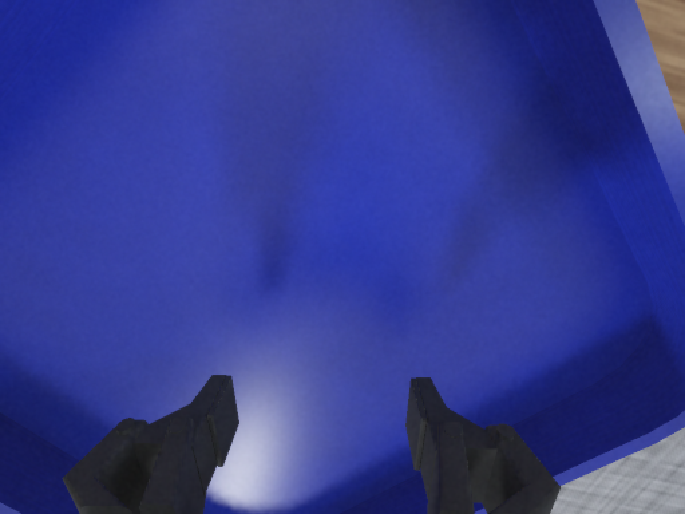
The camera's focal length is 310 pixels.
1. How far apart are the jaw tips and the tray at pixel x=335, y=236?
about 6.2 cm
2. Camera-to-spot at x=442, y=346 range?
about 13.9 cm
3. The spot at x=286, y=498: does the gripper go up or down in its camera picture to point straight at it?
down
